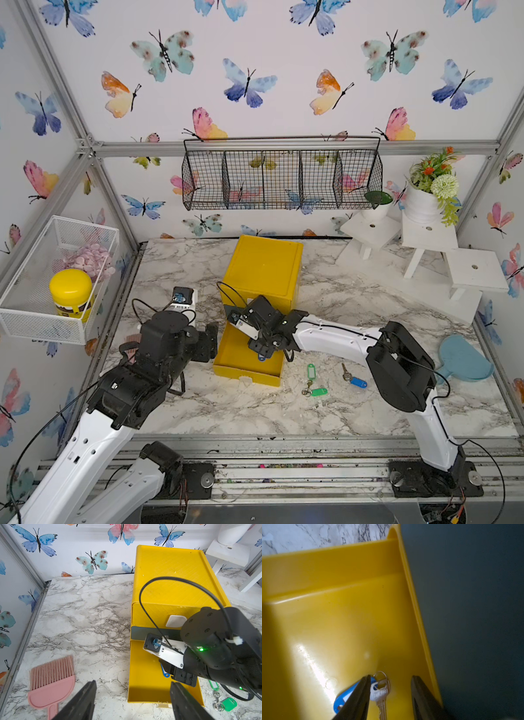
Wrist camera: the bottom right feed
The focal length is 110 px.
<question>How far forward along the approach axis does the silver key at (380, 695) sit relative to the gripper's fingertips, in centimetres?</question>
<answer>1.3 cm</answer>
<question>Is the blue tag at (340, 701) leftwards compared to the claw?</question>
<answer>yes</answer>
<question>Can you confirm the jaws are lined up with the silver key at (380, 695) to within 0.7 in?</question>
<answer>no</answer>
